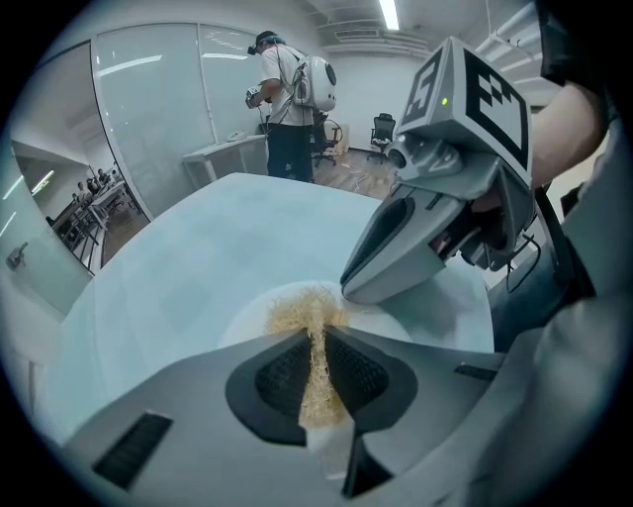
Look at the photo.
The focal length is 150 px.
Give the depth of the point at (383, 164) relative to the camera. Approximately 101.4 inches.
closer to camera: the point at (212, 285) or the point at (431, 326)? The point at (431, 326).
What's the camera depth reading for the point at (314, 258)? Approximately 6.4 inches.
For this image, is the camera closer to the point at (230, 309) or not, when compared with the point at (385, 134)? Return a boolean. True
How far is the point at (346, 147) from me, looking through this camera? Approximately 117.0 inches.
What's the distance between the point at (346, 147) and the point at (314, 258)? Approximately 148.7 inches.
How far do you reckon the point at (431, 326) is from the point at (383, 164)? Approximately 130.2 inches.
